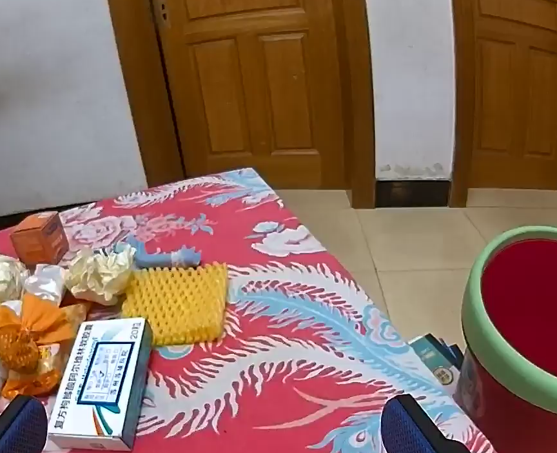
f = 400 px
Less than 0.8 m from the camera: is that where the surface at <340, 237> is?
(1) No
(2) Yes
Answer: 1
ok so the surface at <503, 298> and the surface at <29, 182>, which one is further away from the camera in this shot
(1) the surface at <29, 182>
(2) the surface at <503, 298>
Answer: 1
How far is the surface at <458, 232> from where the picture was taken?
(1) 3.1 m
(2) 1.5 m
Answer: 2
